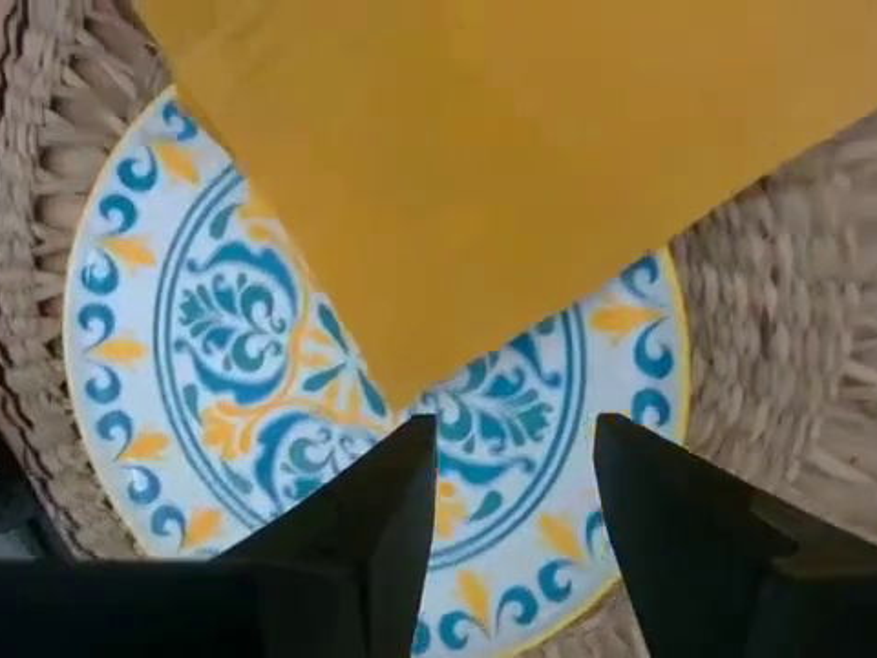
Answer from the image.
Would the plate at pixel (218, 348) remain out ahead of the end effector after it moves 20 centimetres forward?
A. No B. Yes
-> A. No
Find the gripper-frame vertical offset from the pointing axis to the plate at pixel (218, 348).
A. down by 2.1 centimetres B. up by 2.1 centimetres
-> A. down by 2.1 centimetres
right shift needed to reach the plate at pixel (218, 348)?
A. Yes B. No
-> B. No
